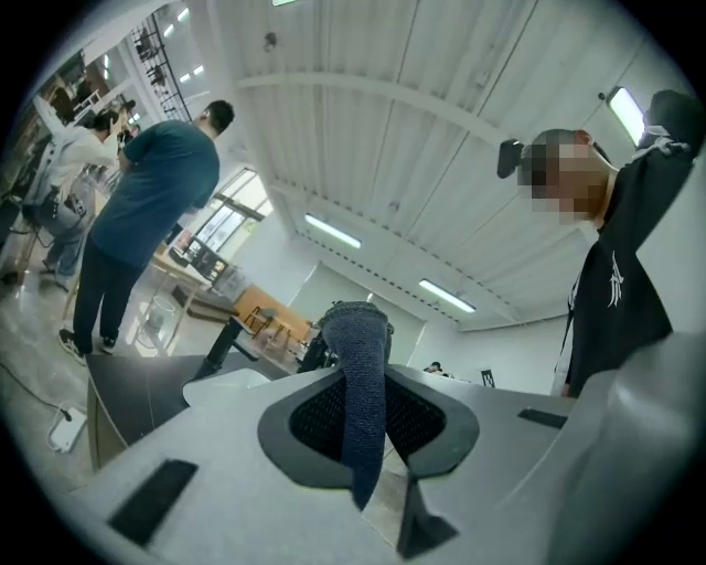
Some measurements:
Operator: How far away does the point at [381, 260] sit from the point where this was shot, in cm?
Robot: 393.6 centimeters.
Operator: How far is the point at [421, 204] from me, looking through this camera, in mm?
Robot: The camera is 2052 millimeters from the point at [421, 204].
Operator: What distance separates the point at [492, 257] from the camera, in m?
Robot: Somewhere near 2.070 meters.
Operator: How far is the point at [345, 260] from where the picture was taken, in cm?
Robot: About 488.1 centimeters.
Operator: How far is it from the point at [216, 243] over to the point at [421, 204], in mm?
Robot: It's about 5463 millimeters.
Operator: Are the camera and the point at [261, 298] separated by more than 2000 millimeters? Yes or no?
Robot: yes
